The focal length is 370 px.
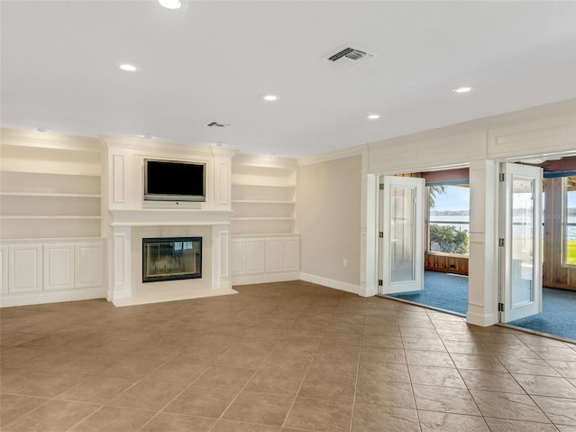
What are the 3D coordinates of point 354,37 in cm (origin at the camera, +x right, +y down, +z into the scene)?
(44, -117, 240)

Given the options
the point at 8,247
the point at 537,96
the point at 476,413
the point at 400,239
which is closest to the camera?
the point at 476,413

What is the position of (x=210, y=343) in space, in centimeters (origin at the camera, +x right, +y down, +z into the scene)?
(-82, 134, 386)

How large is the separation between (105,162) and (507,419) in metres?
5.79

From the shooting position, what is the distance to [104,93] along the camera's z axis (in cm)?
356

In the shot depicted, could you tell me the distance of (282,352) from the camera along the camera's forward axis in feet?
11.9

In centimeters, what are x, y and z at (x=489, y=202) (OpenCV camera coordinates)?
(246, -17, 450)

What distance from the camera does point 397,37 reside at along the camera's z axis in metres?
2.39

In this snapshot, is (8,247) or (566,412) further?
(8,247)

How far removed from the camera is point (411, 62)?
278 cm

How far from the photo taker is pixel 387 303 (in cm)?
563

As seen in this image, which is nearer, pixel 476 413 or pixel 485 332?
pixel 476 413

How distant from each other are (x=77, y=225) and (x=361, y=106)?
15.6 feet

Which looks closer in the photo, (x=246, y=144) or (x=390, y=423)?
(x=390, y=423)

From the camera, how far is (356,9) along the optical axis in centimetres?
207

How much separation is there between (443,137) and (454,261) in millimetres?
4839

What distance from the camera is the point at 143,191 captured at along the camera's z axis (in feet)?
19.1

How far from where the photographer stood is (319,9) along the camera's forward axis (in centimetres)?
207

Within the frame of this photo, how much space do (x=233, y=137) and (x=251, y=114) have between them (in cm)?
130

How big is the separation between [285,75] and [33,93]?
2525 millimetres

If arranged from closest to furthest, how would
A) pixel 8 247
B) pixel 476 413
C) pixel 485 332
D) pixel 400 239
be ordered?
pixel 476 413, pixel 485 332, pixel 8 247, pixel 400 239

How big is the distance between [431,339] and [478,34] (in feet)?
9.91

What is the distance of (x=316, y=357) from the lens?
350 cm
